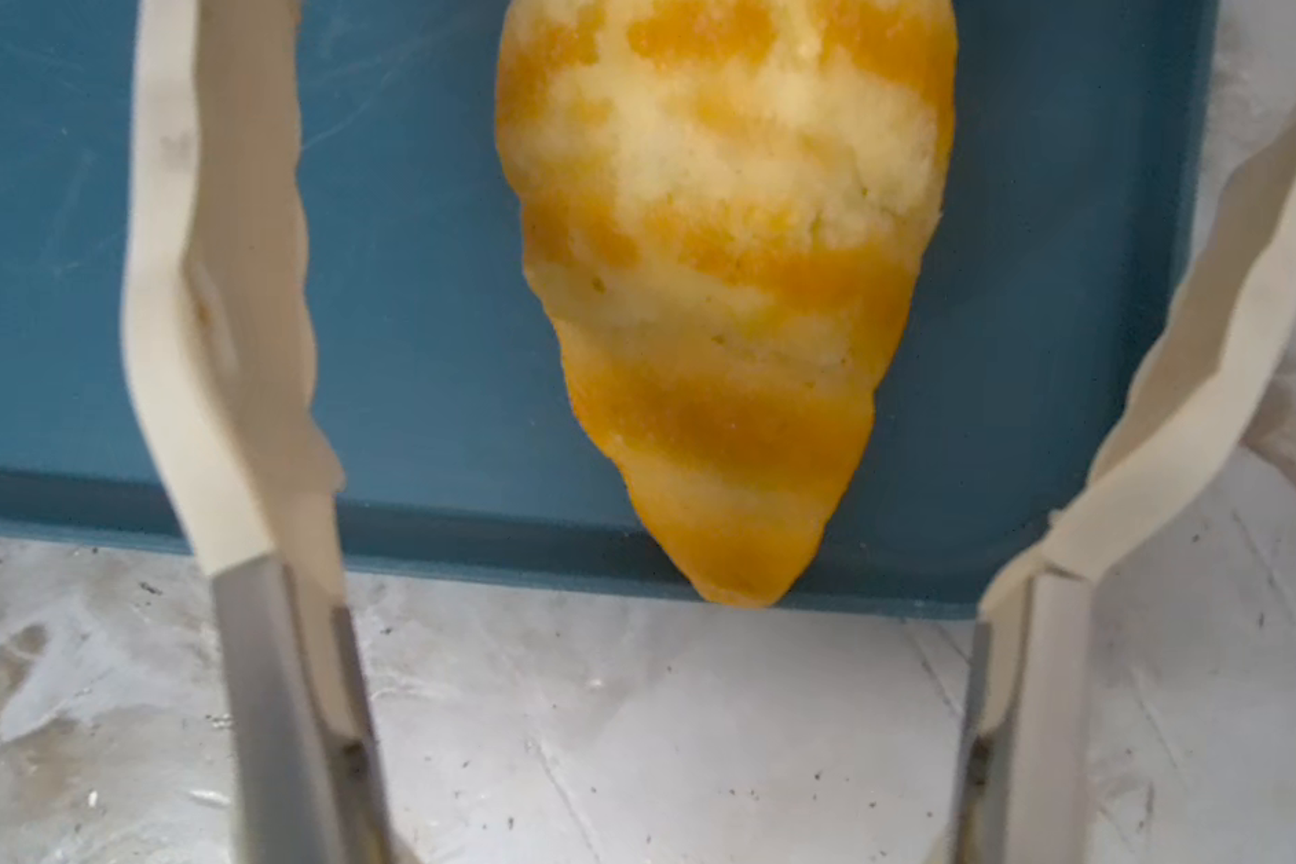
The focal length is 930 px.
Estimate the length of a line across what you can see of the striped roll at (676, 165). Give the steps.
True span ~ 6.4 cm
Endpoints: (502, 165), (948, 165)
Apparent span = 948 - 502 = 446 px
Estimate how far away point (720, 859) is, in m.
0.176
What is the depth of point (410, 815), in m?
0.175
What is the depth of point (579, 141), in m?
0.125
